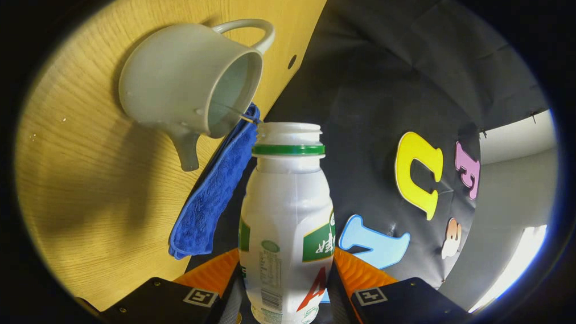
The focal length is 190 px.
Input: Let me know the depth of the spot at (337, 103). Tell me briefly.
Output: Looks like 598 millimetres.
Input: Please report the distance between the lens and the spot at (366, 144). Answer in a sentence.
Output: The spot at (366, 144) sits about 541 millimetres away.
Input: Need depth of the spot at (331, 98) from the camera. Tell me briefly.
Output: Looks like 594 millimetres.
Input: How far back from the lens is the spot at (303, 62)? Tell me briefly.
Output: 564 millimetres.
